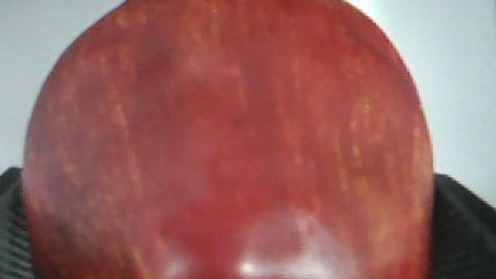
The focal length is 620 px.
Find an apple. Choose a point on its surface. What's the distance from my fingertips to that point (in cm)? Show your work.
Where the fingertips would meet: pixel (235, 216), depth ~ 12.0 cm
Apple: pixel (227, 168), depth ~ 8.7 cm
Ahead = object depth - fingertip depth = 8.7 - 12.0 = -3.3 cm
Right of the fingertips ~ -0.1 cm
Down from the fingertips ~ -1.5 cm
Distance = sqrt(ahead**2 + right**2 + down**2) = sqrt((-3.3)**2 + (-0.1)**2 + (-1.5)**2) = 3.6 cm
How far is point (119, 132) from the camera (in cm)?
9.3
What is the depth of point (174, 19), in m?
0.101
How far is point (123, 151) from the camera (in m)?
0.091
